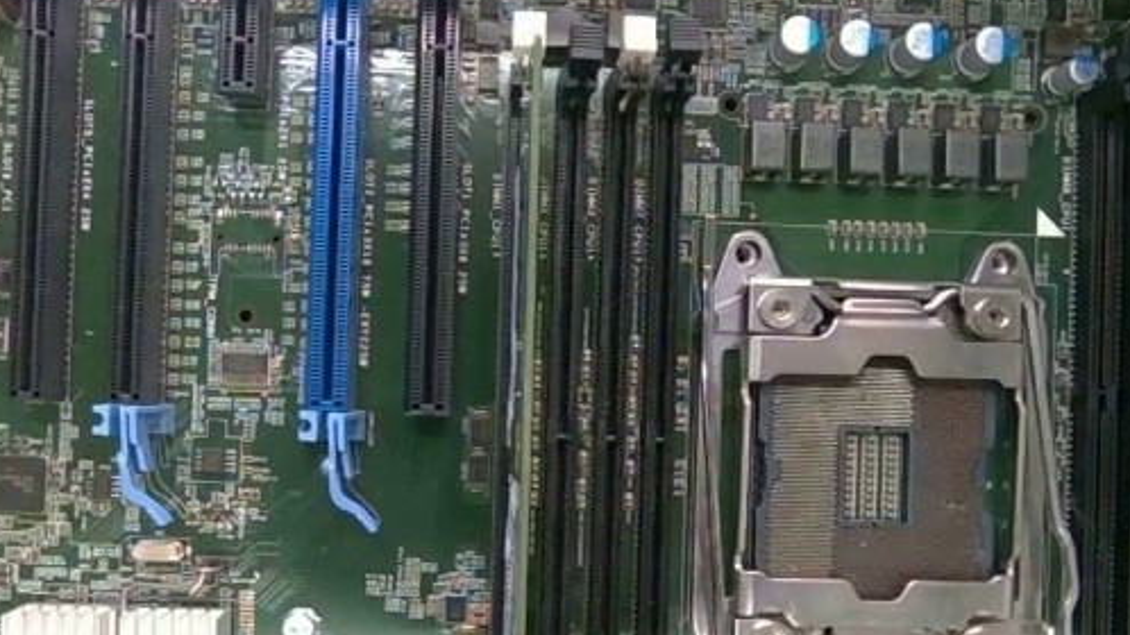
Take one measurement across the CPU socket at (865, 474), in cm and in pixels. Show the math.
True size ~ 7.7 cm
Endpoints: (694, 472), (1055, 478)
Apparent size = sqrt((1055 - 694)**2 + (478 - 472)**2) = 361 px
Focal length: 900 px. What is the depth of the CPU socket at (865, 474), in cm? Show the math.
Distance = focal length * true size / apparent size = 900 * 7.7 / 361 = 19.2 cm
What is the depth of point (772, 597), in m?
0.187
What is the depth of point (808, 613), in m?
0.187
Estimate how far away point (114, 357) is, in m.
0.186
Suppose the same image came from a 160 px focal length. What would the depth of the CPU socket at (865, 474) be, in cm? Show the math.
Distance = focal length * true size / apparent size = 160 * 7.7 / 361 = 3.4 cm
